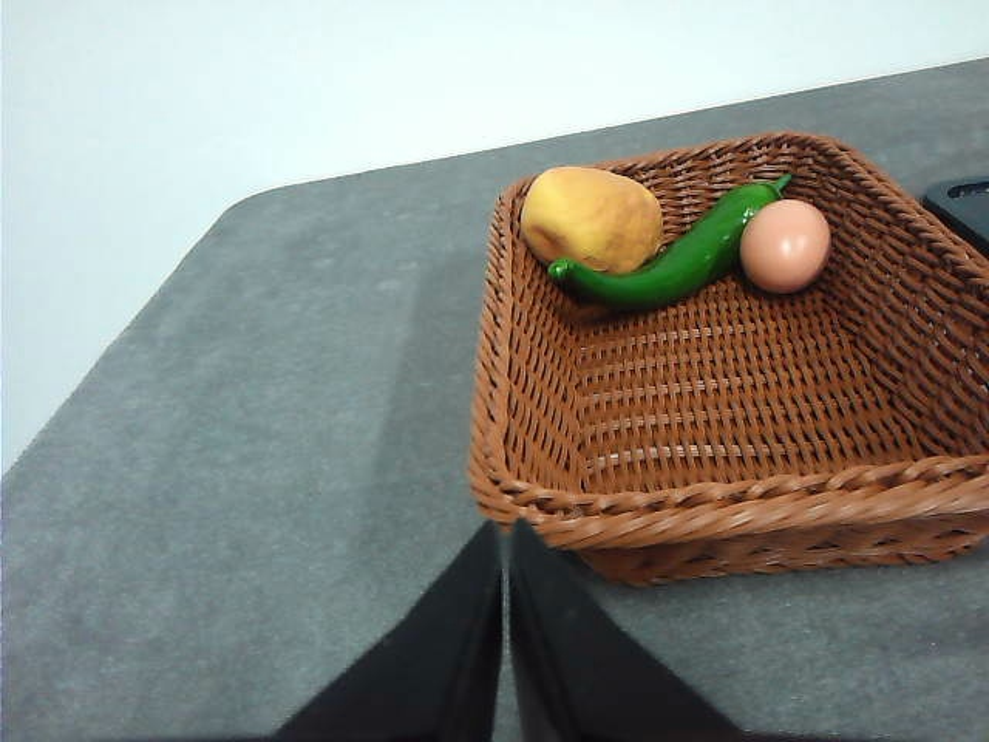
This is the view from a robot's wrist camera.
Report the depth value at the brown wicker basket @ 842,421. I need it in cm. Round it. 29 centimetres.
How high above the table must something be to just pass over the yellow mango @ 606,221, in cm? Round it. 8 centimetres.
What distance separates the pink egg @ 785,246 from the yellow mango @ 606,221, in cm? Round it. 9 centimetres.
